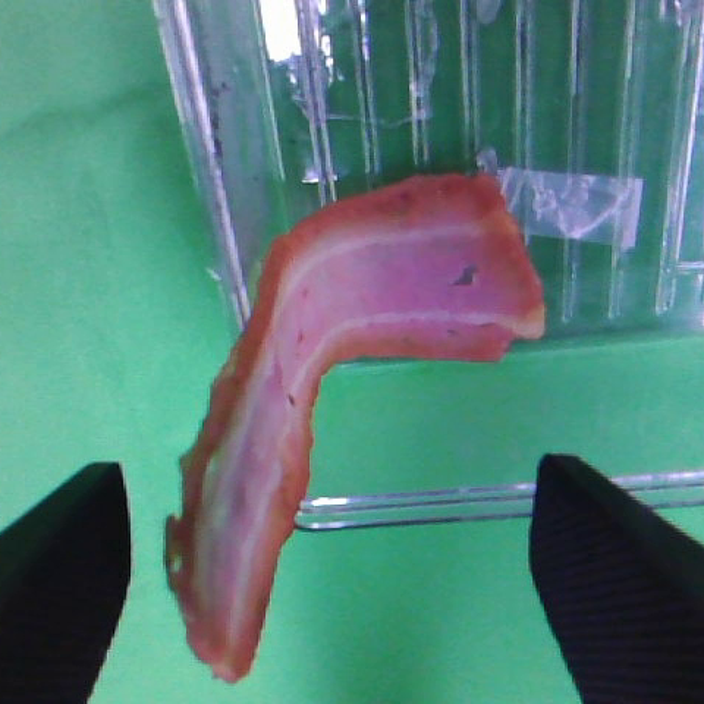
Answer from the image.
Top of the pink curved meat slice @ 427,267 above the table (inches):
3.8
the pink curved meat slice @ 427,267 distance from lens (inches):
6.7
